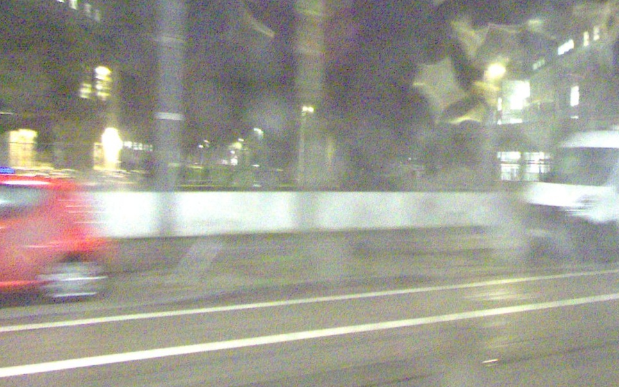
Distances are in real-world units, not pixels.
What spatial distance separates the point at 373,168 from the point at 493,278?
239 inches

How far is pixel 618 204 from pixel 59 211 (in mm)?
9193

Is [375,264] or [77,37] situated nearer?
[375,264]

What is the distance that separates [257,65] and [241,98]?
1480 mm

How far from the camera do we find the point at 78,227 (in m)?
7.87

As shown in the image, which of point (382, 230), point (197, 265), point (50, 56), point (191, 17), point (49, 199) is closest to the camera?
point (49, 199)

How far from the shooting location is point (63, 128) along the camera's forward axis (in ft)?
56.8

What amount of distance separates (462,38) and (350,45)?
13.1 ft

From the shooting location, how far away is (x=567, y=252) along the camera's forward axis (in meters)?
11.5

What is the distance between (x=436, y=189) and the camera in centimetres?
1540

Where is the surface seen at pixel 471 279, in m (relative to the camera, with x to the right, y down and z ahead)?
(2.46, 1.24, 9.35)

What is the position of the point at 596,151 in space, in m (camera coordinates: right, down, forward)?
(5.65, -0.78, 11.84)

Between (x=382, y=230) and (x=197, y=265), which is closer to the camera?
(x=197, y=265)

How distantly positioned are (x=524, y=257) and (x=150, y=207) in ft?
23.7

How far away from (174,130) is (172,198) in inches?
51.5

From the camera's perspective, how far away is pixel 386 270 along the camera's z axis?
931 centimetres

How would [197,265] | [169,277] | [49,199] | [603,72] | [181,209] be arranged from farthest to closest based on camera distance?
1. [603,72]
2. [181,209]
3. [197,265]
4. [169,277]
5. [49,199]

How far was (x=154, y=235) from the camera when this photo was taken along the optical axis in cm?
1270

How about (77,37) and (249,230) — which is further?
(77,37)

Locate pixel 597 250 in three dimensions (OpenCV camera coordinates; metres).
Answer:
(5.24, 1.00, 11.02)

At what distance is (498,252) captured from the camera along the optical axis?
1165 cm

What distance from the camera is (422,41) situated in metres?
25.8

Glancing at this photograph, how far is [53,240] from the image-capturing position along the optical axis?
772 cm
